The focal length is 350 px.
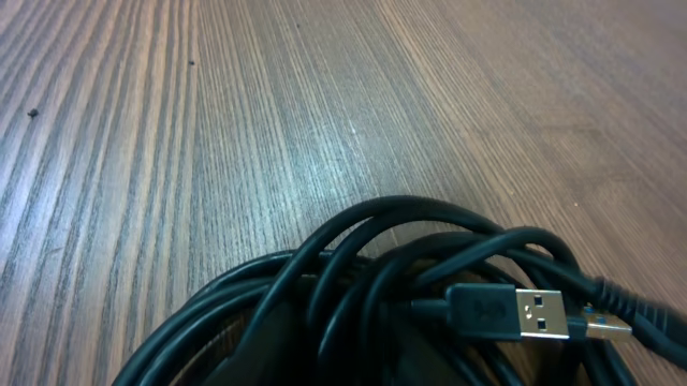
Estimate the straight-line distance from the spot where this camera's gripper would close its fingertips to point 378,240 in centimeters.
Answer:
4.3

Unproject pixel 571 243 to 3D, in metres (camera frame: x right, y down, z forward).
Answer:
(0.100, 0.022, 0.150)

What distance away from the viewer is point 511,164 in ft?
0.565

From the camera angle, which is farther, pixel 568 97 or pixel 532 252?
pixel 568 97

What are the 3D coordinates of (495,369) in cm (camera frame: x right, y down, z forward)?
(4.7, 5.4, 10.4)

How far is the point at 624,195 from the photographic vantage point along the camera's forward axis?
6.82 inches

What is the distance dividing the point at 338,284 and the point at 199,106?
112 millimetres

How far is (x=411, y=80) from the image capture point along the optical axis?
0.199m

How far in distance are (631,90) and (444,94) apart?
147 mm

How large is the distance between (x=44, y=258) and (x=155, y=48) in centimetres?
11.7

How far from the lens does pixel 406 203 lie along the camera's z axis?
10.8 cm

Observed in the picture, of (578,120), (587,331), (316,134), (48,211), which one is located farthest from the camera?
(578,120)

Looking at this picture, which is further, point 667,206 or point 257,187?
point 667,206

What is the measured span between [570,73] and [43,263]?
30.1cm

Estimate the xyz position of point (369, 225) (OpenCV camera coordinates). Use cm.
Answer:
(0.9, 1.0, 10.1)

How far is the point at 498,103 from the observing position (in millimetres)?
200

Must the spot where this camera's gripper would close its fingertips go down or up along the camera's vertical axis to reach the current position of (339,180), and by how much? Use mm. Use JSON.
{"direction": "up", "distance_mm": 40}

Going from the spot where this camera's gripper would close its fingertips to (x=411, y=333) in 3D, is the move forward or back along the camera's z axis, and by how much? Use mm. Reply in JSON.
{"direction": "back", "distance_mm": 22}

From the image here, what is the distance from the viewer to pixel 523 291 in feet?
0.293

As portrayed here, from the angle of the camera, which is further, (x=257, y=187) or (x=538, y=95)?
(x=538, y=95)

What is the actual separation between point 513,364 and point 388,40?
188mm

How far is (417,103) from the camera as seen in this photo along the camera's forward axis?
0.187 m

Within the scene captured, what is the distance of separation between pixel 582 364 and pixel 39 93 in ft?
0.743

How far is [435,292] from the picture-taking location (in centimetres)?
9.9

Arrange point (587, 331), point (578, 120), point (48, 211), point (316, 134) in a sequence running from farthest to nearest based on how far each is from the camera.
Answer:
point (578, 120) → point (316, 134) → point (48, 211) → point (587, 331)

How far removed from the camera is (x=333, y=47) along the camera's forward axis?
0.205m

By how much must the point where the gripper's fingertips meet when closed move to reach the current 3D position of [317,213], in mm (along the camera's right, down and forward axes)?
(-9, -26, 42)
